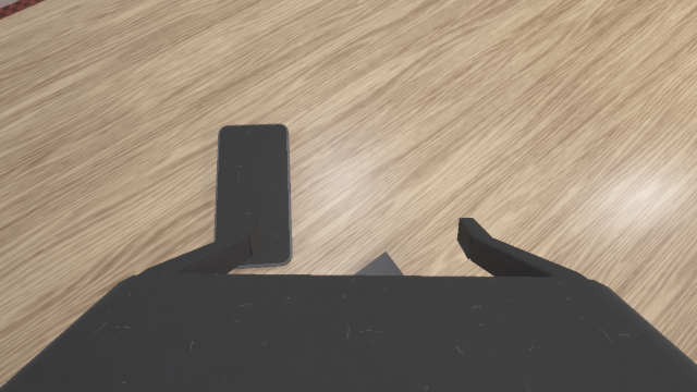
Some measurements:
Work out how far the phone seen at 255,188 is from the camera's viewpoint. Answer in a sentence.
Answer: From the lens, the phone seen at 255,188 is about 36.8 centimetres away.
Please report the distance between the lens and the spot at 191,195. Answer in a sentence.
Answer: Along the camera's viewing axis, the spot at 191,195 is 36.9 centimetres out.
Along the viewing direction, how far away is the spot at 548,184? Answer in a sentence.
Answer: The distance from the camera to the spot at 548,184 is 40.3 centimetres.
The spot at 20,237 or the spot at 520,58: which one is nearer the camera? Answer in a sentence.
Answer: Checking the spot at 20,237 against the spot at 520,58, the one with less depth is the spot at 20,237.
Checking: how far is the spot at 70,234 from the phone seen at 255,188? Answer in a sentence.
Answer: In the real scene, the spot at 70,234 and the phone seen at 255,188 are separated by 17.8 centimetres, point to point.
